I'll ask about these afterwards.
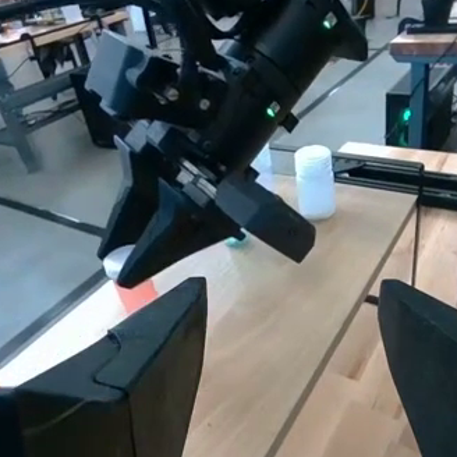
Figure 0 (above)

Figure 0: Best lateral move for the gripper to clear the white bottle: left.
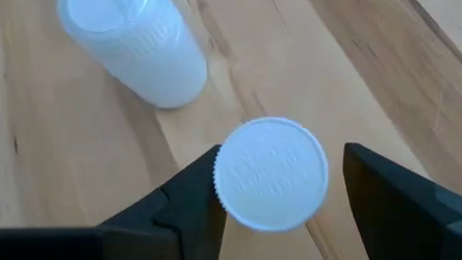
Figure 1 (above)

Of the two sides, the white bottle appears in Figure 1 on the left.
